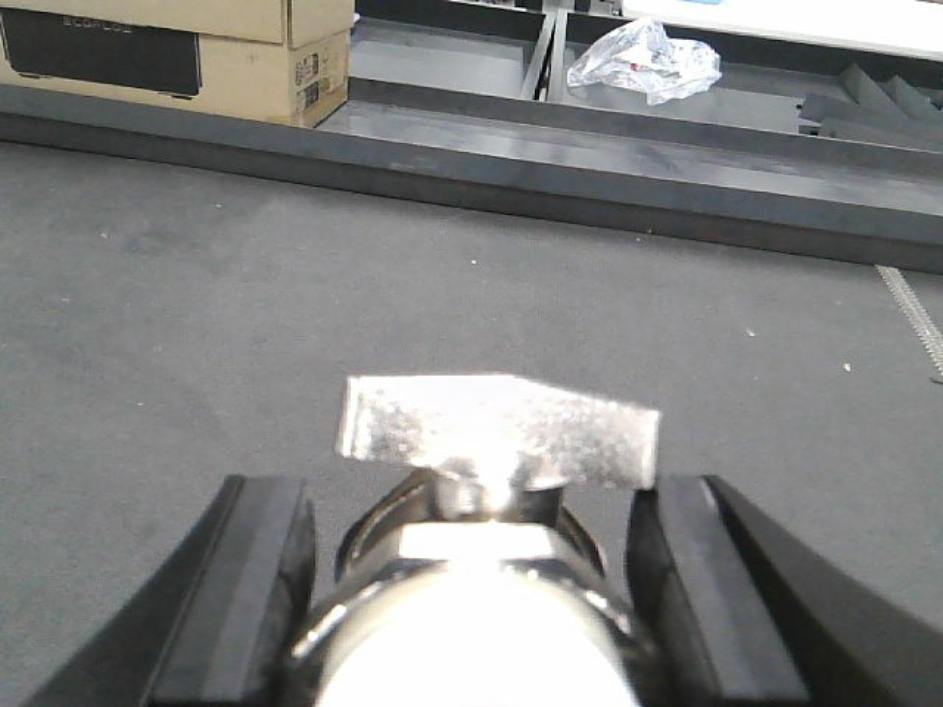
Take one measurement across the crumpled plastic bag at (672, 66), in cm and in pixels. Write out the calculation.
Physical size ~ 29.9 cm
Edge pixels: (589, 48), (721, 77)
Apparent size = sqrt((721 - 589)**2 + (77 - 48)**2) = 135 px
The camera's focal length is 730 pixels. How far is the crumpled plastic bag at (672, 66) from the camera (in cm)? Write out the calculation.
Distance = focal length * physical size / apparent size = 730 * 29.9 / 135 = 161.7 cm
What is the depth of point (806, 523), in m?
0.58
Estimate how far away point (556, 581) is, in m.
0.09
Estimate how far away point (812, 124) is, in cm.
142.8
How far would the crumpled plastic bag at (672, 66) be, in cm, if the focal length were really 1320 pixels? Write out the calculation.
Distance = focal length * physical size / apparent size = 1320 * 29.9 / 135 = 292.4 cm
